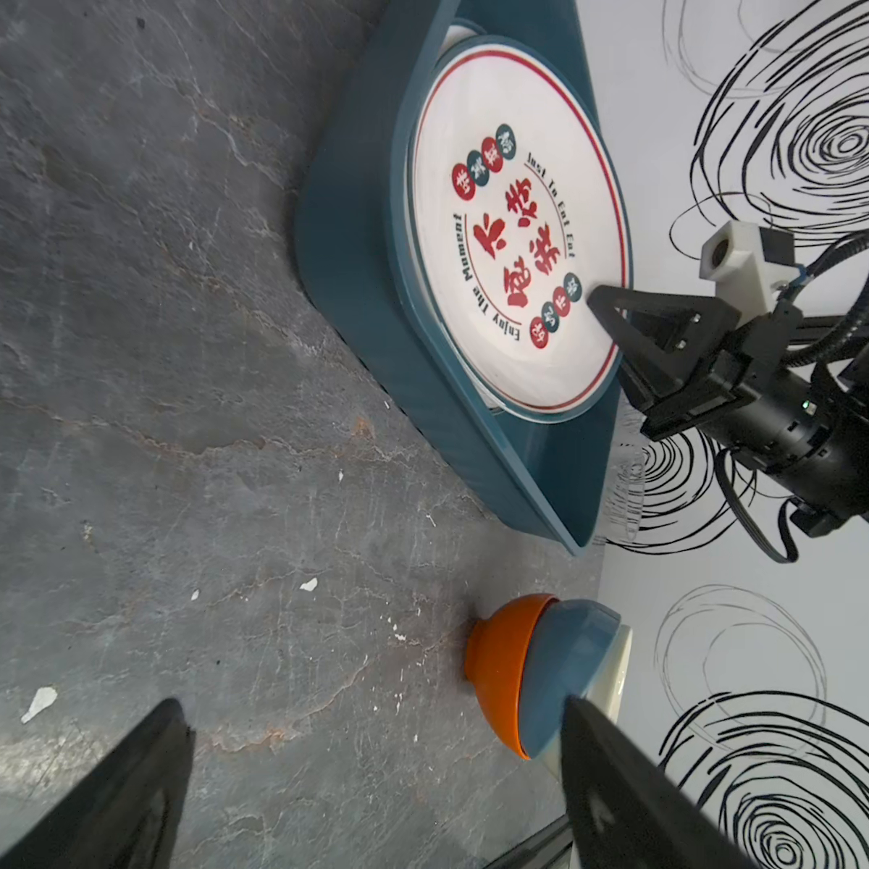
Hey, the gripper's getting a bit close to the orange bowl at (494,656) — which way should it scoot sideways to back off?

left

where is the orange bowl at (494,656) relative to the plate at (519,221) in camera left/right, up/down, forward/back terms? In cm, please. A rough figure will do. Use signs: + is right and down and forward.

+0, +27, +5

